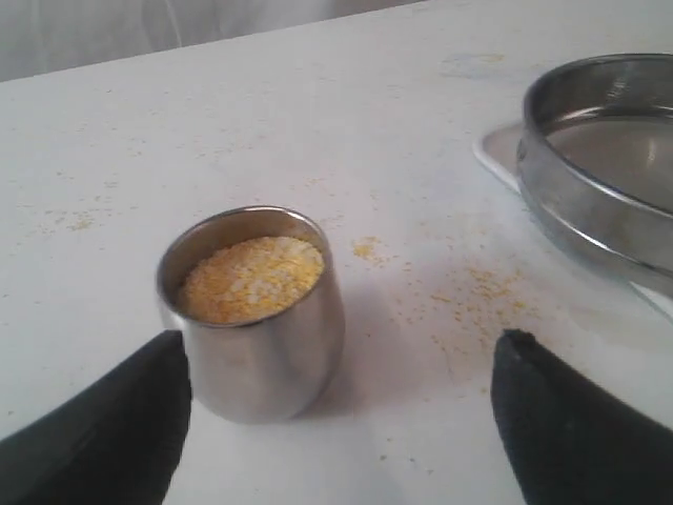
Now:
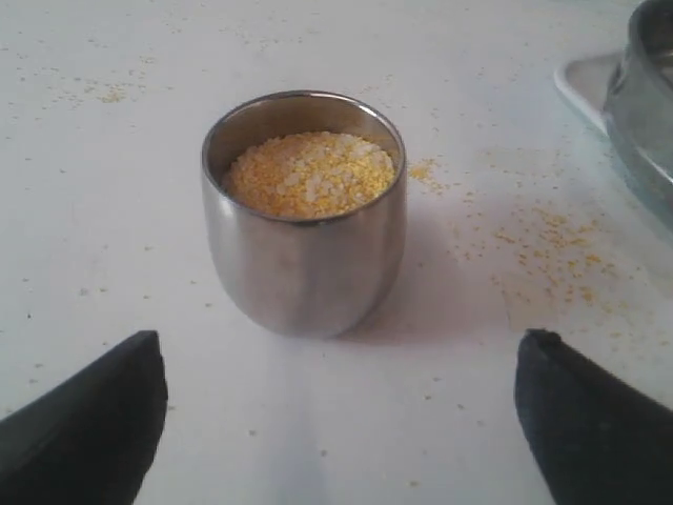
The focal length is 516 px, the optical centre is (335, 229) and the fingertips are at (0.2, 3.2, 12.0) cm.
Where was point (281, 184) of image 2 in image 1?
[228, 291]
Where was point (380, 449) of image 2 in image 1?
out of view
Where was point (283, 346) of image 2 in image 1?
[251, 436]
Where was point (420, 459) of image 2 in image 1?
out of view
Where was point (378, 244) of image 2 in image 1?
[316, 329]
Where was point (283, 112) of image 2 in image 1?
[227, 227]
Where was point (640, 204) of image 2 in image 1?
[556, 249]
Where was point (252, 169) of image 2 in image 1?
[203, 281]
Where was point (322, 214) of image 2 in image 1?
[263, 312]
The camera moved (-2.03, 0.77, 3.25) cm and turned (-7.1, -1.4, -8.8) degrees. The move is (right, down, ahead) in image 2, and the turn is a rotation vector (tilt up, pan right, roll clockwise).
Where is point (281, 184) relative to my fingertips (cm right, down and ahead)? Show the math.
Match in image 1: (228, 291)
Lens distortion: small
Corrected for the turn = (228, 291) rotated by (7.1, 1.4, 8.8) degrees = (238, 211)
Disparity in x = 238 - 281 = -43 px
Pixels from centre = 238 - 335 = -97 px
Depth = (focal length * move right - pixels from centre * move ahead) / disparity = (516 * (-2.03) - (-97) * 3.25) / (-43) = (-1047.48 - (-315.25)) / (-43) = -732.23 / (-43) = 17.0 cm
Right of the camera = (x - centre x) * depth / focal length = (281 - 335) * 17.0 / 516 = -1.8 cm
Down from the camera = (y - centre y) * depth / focal length = (184 - 229) * 17.0 / 516 = -1.5 cm
Offset = (right, down, depth) - fingertips = (-1.8, -1.5, 17.0) - (0.2, 3.2, 12.0) = (-2.0, -4.7, 5.0) cm
Would the fingertips close on that exact spot? no
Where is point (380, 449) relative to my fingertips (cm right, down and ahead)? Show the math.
Match in image 1: out of view, so can't triangulate
Depth: about 17.8 cm
Right of the camera = (x - centre x) * depth / focal length = (380 - 335) * 17.8 / 516 = 1.6 cm
Down from the camera = (y - centre y) * depth / focal length = (449 - 229) * 17.8 / 516 = 7.6 cm
Offset = (right, down, depth) - fingertips = (1.6, 7.6, 17.8) - (0.2, 3.2, 12.0) = (1.4, 4.4, 5.8) cm
Would the fingertips close on that exact spot? no
